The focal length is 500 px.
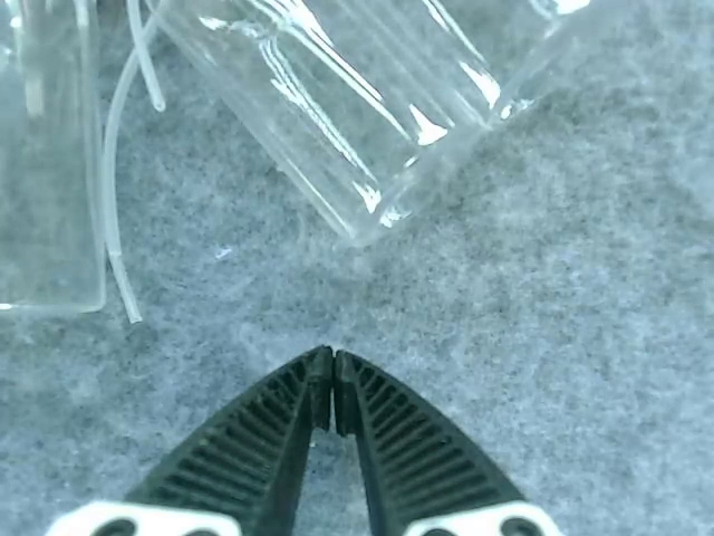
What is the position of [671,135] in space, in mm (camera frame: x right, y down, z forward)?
(81, -36, 136)

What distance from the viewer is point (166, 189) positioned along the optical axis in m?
0.147

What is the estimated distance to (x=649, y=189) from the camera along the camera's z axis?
0.443 ft

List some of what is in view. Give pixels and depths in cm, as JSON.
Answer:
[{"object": "tube", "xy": [109, 201], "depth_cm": 14.8}]

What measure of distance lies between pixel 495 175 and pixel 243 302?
0.257 feet

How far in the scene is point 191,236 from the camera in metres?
0.144

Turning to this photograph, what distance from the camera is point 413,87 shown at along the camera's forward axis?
0.474 feet

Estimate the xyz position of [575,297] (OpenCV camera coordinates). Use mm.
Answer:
(54, 8, 133)

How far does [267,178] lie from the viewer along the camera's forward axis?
145 millimetres

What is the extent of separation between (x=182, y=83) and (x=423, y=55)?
0.236ft

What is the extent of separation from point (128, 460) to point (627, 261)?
0.143 meters

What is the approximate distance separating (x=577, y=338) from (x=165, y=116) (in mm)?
132

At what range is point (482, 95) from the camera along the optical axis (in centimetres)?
14.3

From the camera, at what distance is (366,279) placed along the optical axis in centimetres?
13.8

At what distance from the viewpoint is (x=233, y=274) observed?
141 mm
